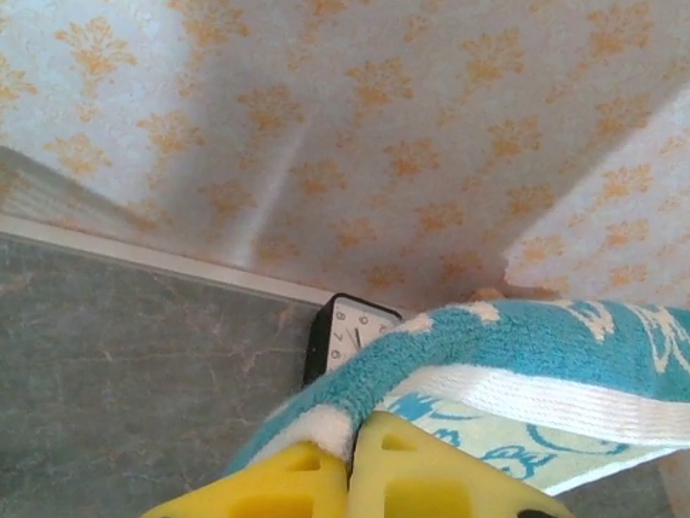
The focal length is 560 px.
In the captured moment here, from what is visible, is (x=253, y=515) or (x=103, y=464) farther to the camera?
(x=103, y=464)

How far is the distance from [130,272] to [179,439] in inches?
7.08

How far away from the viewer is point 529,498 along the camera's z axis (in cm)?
6.7

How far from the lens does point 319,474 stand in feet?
0.245

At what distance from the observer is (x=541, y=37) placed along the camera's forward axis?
42.6 centimetres

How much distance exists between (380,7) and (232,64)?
0.408ft

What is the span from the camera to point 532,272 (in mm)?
694

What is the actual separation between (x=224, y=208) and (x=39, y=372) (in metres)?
0.227

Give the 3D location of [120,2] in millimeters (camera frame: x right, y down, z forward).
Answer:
(-161, -184, 393)

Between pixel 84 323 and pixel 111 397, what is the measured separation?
78 mm

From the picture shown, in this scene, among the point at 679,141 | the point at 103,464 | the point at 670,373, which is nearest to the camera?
the point at 670,373

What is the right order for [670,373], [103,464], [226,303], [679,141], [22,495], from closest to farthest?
[670,373], [22,495], [103,464], [679,141], [226,303]

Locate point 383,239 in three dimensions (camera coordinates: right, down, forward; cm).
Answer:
(4.3, -2.2, 63.0)

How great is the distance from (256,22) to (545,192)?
1.102 ft

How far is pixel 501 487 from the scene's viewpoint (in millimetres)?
70

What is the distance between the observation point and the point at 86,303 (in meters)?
0.544

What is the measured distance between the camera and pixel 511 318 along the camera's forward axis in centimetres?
11.2

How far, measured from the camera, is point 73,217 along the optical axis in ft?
1.910

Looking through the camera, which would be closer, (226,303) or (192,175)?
(192,175)

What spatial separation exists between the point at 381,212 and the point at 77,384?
335 mm

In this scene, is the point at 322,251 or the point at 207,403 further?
the point at 322,251

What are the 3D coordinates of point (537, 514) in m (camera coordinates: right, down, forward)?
(0.022, 0.029, 0.064)

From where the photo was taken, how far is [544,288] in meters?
0.723
